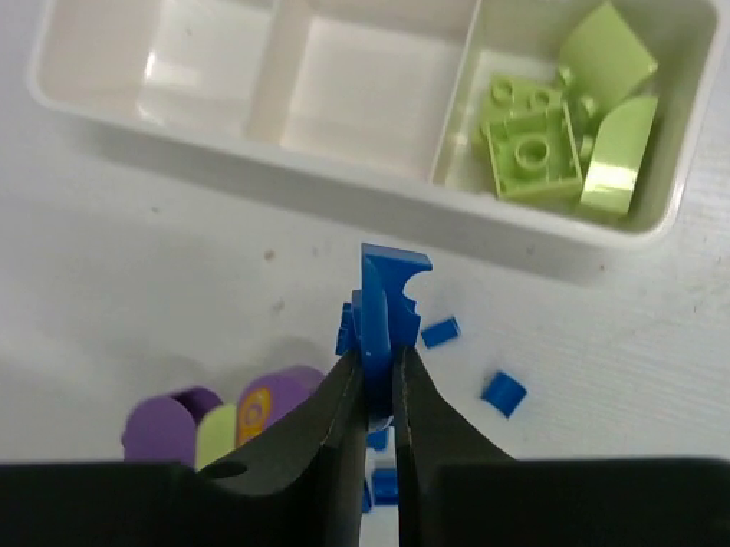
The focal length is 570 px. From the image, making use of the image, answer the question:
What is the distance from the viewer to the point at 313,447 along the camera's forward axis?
91 mm

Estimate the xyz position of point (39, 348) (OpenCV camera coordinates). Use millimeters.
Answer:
(-181, 42, 325)

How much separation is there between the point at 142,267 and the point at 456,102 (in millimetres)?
185

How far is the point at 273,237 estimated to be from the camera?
29.1cm

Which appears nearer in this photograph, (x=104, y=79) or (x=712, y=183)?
(x=712, y=183)

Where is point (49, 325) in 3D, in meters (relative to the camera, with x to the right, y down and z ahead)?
(-0.175, 0.029, 0.324)

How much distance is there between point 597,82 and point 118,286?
256mm

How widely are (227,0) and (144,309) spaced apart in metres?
0.167

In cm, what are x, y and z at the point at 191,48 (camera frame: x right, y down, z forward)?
(-9.0, -11.8, 30.4)

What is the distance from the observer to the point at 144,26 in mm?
304

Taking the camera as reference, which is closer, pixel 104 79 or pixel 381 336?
pixel 381 336

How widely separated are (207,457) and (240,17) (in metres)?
0.270

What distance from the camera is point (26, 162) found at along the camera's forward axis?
33.0cm

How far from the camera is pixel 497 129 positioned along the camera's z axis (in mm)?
222

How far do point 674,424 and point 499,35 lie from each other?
0.190m

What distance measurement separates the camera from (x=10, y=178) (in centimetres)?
33.2

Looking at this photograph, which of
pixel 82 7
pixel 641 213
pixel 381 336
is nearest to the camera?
pixel 381 336

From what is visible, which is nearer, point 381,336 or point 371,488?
point 381,336

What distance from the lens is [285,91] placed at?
278 millimetres

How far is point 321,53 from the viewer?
0.283 metres

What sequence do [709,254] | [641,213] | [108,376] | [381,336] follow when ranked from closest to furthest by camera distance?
[381,336] < [641,213] < [709,254] < [108,376]

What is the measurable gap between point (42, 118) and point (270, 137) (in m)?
0.146

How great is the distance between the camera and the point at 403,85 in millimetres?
272
